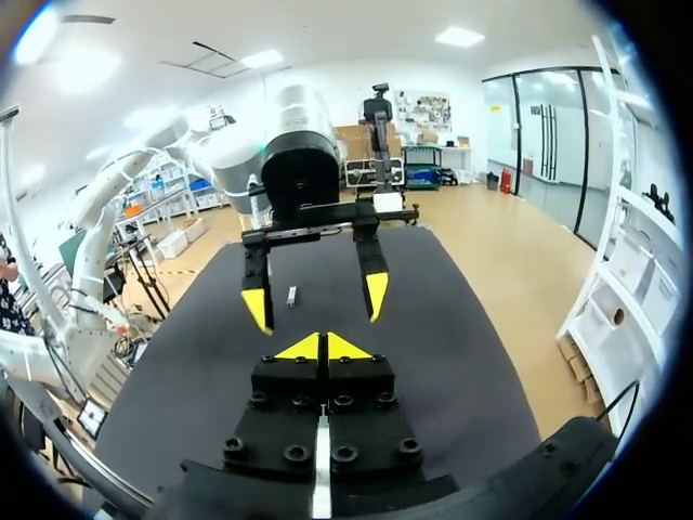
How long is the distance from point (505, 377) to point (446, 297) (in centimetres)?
20.3

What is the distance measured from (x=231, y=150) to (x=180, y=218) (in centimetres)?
480.3

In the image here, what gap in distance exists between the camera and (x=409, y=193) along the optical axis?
3394 millimetres

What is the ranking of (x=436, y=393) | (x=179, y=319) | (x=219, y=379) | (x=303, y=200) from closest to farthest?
(x=303, y=200) < (x=436, y=393) < (x=219, y=379) < (x=179, y=319)

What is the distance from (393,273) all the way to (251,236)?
14.04 inches

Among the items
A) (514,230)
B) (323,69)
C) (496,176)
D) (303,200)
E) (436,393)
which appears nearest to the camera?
(303,200)

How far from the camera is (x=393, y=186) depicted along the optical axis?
313.3 cm

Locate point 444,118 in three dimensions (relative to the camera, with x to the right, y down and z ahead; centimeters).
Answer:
(211.1, -249.9, 336.0)

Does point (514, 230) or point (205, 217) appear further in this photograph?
point (205, 217)

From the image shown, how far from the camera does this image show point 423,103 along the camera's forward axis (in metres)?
3.245

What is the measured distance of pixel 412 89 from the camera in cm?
311.8

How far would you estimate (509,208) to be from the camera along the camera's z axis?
8.358ft

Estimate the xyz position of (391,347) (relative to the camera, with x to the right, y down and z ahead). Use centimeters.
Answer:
(9.3, 14.8, 32.5)

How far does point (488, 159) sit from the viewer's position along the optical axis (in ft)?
12.024

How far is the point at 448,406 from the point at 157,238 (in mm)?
4299

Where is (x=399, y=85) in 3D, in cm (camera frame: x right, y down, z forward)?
(118.3, -293.3, 309.4)

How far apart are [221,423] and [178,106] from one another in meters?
5.345

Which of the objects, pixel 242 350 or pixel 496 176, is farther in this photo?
pixel 496 176

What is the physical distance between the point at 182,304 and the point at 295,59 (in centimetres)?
401.6

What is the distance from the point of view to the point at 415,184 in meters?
3.425

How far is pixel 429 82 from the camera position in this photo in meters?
3.021

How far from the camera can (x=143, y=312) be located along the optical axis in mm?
1606

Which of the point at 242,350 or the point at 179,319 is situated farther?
the point at 179,319
